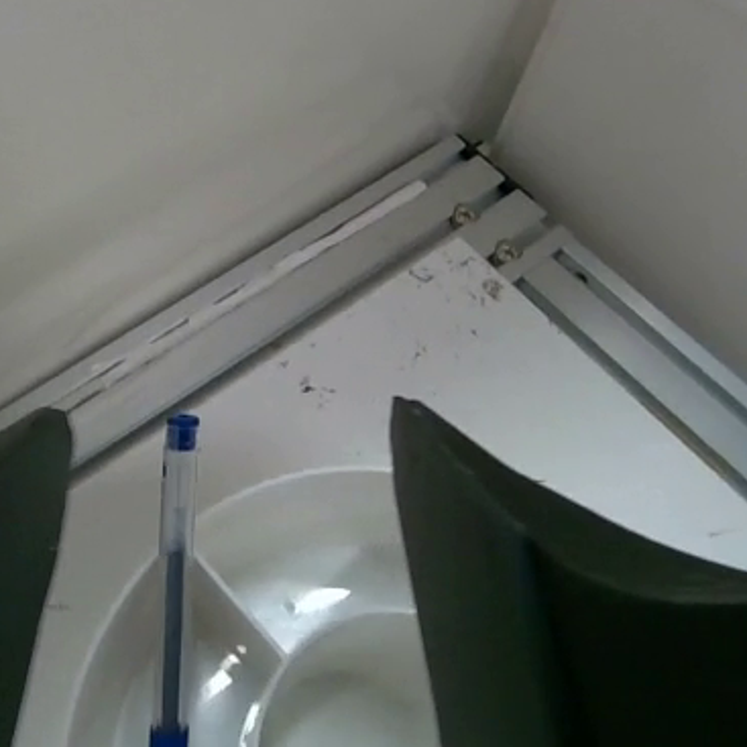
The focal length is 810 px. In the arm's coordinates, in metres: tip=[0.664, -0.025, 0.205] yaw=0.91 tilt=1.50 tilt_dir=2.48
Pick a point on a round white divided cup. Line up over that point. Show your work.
Round white divided cup: pixel (316, 518)
Where the gripper would land: (234, 560)
Gap right in the picture ≈ 0.021 m
Gap up in the picture ≈ 0.012 m
Picture right, in the arm's axes = (cos(yaw), sin(yaw)) = (cos(0.91), sin(0.91)) = (0.614, 0.790)
Picture up, in the arm's axes = (-sin(yaw), cos(yaw)) = (-0.790, 0.614)
Move = gap right × picture right + gap up × picture up = 0.021 × (0.614, 0.790) + 0.012 × (-0.790, 0.614) = (0.003, 0.024) m
Goal = tip + move = (0.664, -0.025) + (0.003, 0.024) = (0.667, -0.001) m
Length of the move = √(0.003² + 0.024²) = 0.024 m
Lined up to begin with (within 0.02 m)? 0.024 ≥ 0.02, so no
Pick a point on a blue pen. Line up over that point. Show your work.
Blue pen: pixel (176, 619)
Where the gripper would land: (234, 560)
Gap right in the picture ≈ -0.015 m
Gap up in the picture ≈ -0.017 m
Picture right, in the arm's axes = (cos(yaw), sin(yaw)) = (cos(0.91), sin(0.91)) = (0.614, 0.790)
Picture up, in the arm's axes = (-sin(yaw), cos(yaw)) = (-0.790, 0.614)
Move = gap right × picture right + gap up × picture up = -0.015 × (0.614, 0.790) + (-0.017) × (-0.790, 0.614) = (0.004, -0.022) m
Goal = tip + move = (0.664, -0.025) + (0.004, -0.022) = (0.668, -0.047) m
Length of the move = √(0.004² + (-0.022)²) = 0.022 m
Lined up to begin with (within 0.02 m)? 0.022 ≥ 0.02, so no
